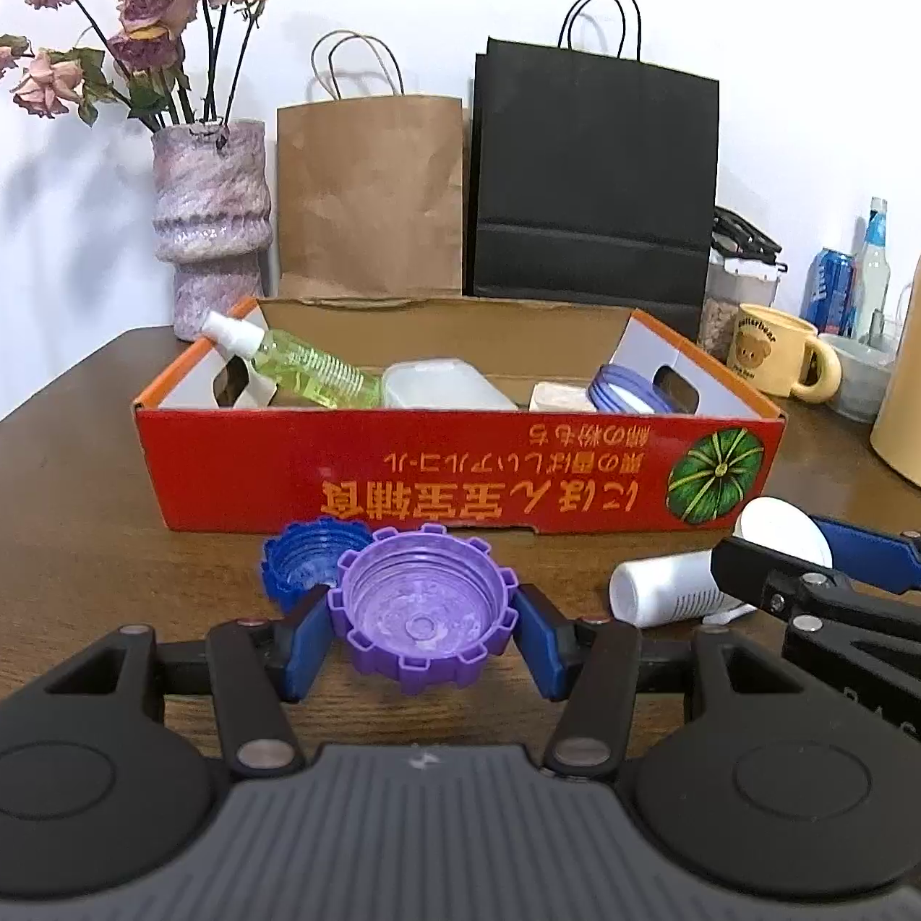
Prompt: Estimate the real-world distance between the purple gear-edged lid near (421, 618) and the blue gear-edged lid near (309, 559). [cm]
Response: approx. 9 centimetres

Prompt: Estimate the real-world distance between the brown paper bag near (369, 197) and the green spray bottle near (306, 367). [cm]
Response: approx. 29 centimetres

Prompt: Estimate the real-world distance between the yellow mug near (770, 350) and the purple-rimmed lid near (629, 389). [cm]
Response: approx. 26 centimetres

Prompt: Estimate the real-world distance between the white bottle near (668, 585) and the red cardboard box near (458, 473). [cm]
Response: approx. 11 centimetres

Prompt: Of the purple gear-edged lid near (421, 618) and the black bag near (596, 191), which has the smaller depth?
Response: the purple gear-edged lid

Prompt: In this picture, how far from the camera is the purple-rimmed lid near (629, 389)? [cm]
Response: approx. 34 centimetres

